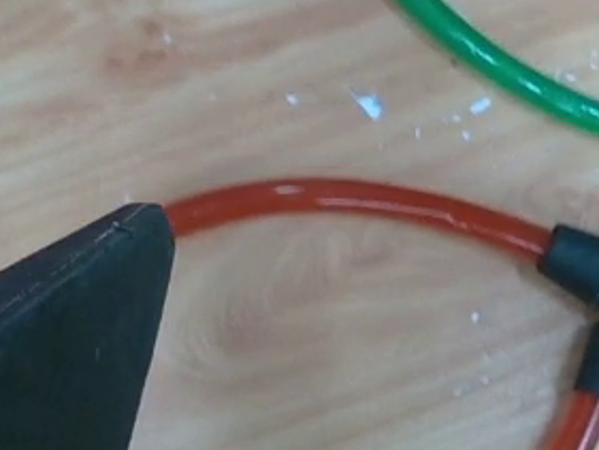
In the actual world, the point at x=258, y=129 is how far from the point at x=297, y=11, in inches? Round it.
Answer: 2 in.
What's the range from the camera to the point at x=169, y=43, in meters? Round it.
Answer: 0.34 m.
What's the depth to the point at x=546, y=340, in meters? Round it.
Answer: 0.32 m.
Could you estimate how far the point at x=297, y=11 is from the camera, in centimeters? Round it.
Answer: 35 cm.
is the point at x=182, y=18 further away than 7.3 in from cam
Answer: Yep.
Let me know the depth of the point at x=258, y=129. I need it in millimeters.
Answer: 337 mm.
